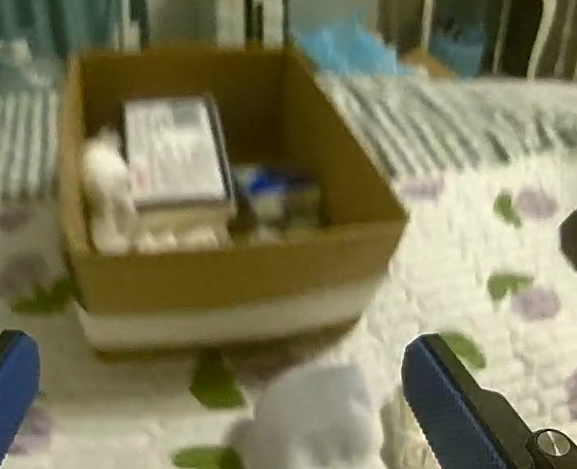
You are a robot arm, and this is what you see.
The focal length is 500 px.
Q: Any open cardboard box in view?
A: Yep
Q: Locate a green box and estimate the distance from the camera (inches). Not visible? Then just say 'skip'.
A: skip
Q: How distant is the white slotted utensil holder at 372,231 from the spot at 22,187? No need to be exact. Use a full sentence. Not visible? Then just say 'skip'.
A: skip
